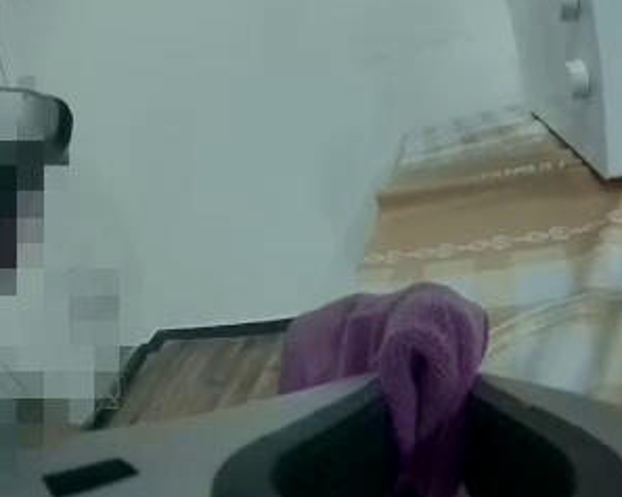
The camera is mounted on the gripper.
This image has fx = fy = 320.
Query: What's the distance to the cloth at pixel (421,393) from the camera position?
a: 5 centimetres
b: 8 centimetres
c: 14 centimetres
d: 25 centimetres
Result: b
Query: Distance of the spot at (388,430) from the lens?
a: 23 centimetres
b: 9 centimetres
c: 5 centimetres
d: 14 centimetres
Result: b
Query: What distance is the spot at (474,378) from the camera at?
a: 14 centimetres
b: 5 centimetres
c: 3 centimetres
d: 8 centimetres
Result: d
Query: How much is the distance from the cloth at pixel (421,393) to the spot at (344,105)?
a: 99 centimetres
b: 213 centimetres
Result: a
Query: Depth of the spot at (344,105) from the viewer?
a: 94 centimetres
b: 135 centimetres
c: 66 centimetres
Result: a
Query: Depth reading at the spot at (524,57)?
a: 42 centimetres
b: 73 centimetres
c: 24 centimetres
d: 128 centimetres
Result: a
